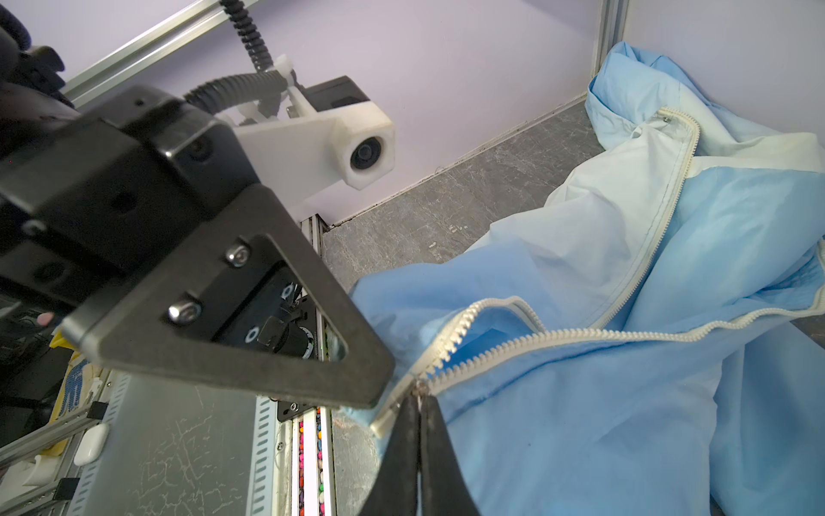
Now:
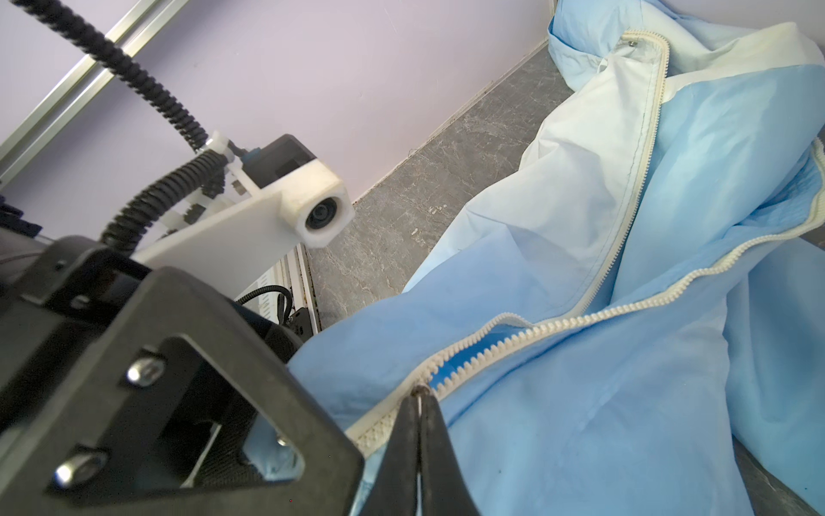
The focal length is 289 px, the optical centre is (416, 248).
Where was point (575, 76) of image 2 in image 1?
[607, 135]
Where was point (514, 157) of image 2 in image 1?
[538, 196]
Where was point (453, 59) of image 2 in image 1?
[495, 94]
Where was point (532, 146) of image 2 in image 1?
[559, 189]
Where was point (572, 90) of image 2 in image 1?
[603, 148]
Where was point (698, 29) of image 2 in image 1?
[728, 120]
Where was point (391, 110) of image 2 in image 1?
[429, 127]
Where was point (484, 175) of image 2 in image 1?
[507, 206]
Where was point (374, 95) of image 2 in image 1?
[416, 110]
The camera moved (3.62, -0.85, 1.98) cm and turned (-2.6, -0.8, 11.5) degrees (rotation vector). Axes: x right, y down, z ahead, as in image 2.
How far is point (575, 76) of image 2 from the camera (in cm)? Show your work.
Match in image 1: (607, 135)
Lens distortion: small, but non-square pixels can throw off triangulation
Depth by eye: about 47.4 cm
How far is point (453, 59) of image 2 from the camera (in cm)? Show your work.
Match in image 1: (495, 94)
Lens distortion: small, but non-square pixels can throw off triangulation
Depth by eye: about 57.4 cm
